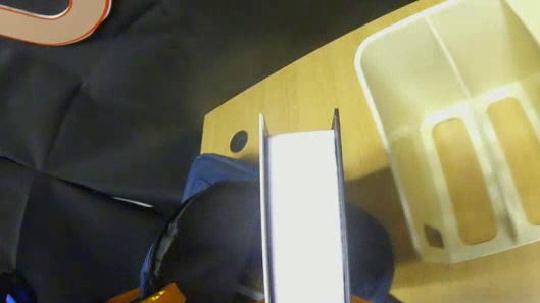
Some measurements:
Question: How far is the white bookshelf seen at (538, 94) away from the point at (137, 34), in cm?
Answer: 58.2 centimetres

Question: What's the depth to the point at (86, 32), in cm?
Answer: 45.1 centimetres

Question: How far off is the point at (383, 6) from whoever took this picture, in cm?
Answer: 45.2 centimetres

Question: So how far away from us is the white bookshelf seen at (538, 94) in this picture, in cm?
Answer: 28.5 centimetres

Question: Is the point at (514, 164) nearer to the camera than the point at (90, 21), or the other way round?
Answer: the point at (514, 164)

